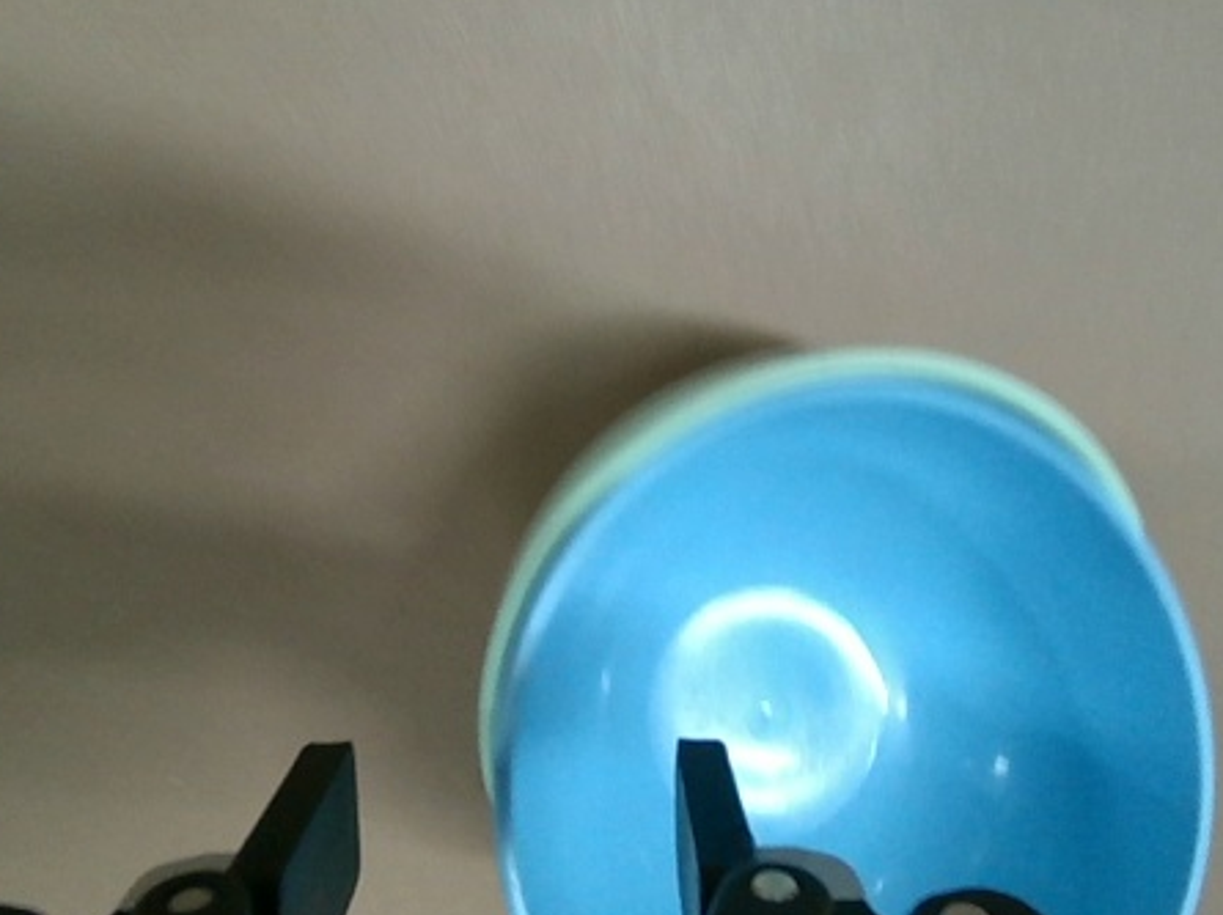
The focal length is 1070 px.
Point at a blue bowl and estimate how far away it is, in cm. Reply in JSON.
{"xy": [869, 572], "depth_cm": 22.8}
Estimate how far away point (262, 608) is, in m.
0.231
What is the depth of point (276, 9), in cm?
19.8
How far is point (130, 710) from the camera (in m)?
0.231
